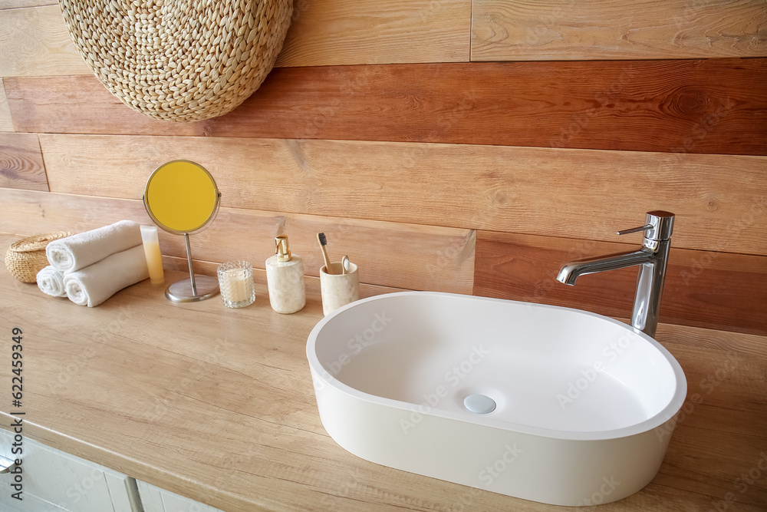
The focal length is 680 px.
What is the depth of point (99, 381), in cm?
116.0
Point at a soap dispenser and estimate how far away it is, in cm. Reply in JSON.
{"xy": [285, 279], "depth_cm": 133.8}
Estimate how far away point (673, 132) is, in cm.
112.6
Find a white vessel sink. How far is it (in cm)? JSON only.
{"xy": [518, 374], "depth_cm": 113.8}
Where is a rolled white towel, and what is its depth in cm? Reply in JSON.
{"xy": [92, 246], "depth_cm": 142.1}
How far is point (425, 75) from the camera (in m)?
1.239
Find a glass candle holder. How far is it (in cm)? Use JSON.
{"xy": [236, 284], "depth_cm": 139.6}
